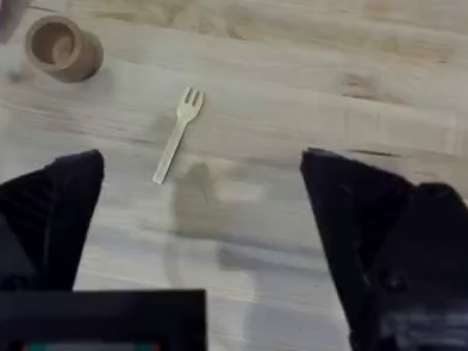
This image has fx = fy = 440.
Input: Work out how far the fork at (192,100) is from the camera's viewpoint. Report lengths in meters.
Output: Around 0.48 m
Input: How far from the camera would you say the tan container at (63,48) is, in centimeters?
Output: Around 47 cm
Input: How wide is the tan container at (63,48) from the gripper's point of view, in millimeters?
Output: Around 56 mm
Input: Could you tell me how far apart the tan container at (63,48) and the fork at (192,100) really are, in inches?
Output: Around 6 in
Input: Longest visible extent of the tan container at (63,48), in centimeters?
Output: Around 8 cm
